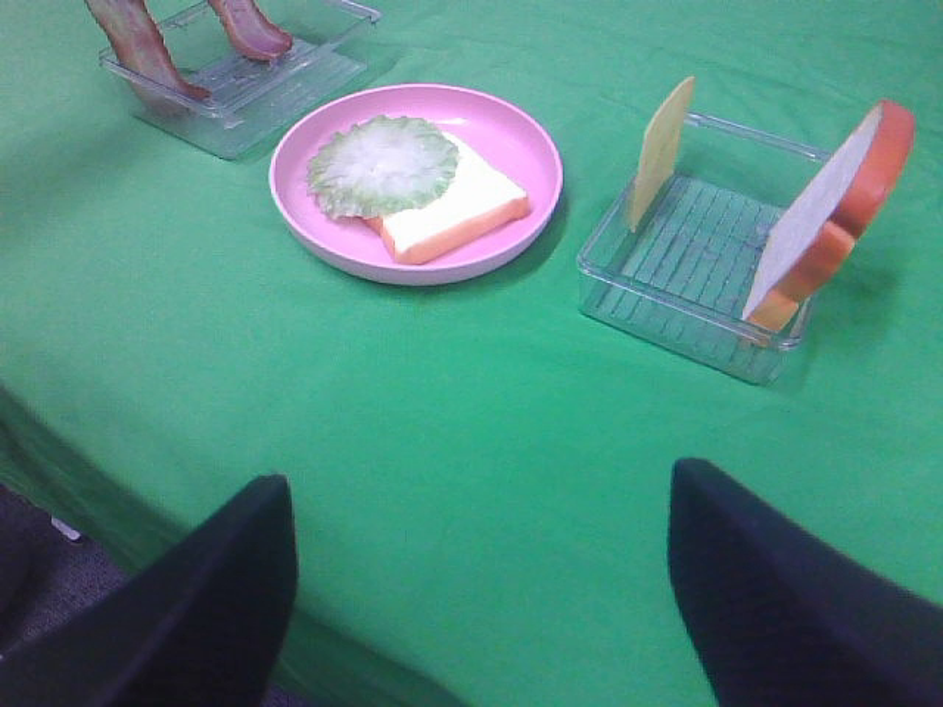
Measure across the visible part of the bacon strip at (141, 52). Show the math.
True span ≈ 3.8 cm
Opposite edges: (122, 66), (162, 37)
Span in pixels = √((162 - 122)² + (66 - 37)²) = 49 px
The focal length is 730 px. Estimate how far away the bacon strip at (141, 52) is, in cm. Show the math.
Depth = focal length · true span / span in pixels = 730 · 3.8 / 49 = 56.6 cm
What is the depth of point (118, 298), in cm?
47.1
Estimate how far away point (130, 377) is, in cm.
43.3
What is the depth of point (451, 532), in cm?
37.2
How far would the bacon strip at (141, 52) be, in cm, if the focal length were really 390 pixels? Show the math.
Depth = focal length · true span / span in pixels = 390 · 3.8 / 49 = 30.2 cm
